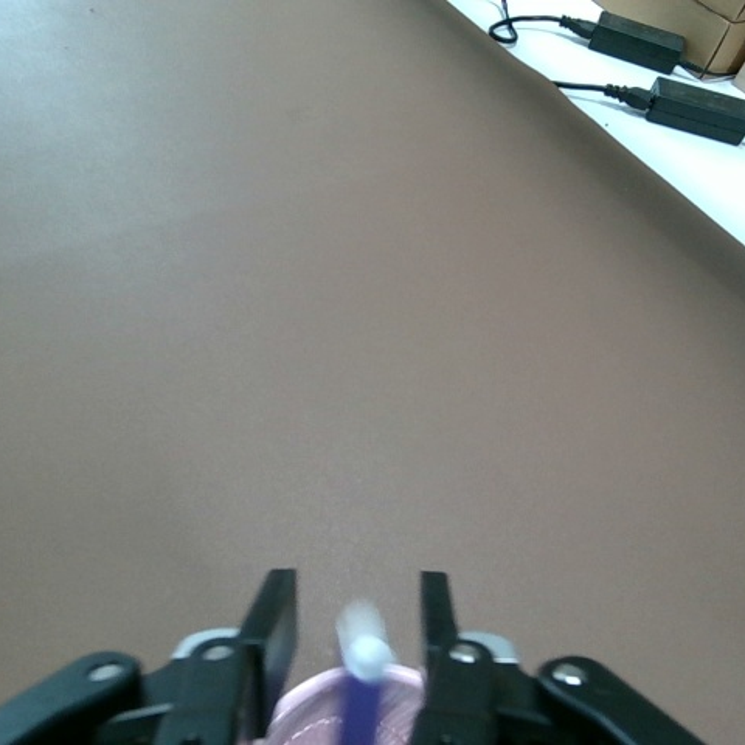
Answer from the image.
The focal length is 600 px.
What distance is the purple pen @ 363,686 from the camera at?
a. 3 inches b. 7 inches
b
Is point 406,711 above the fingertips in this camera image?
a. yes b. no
b
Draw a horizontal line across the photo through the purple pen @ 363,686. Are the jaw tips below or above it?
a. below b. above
b
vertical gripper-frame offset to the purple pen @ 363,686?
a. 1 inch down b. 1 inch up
a
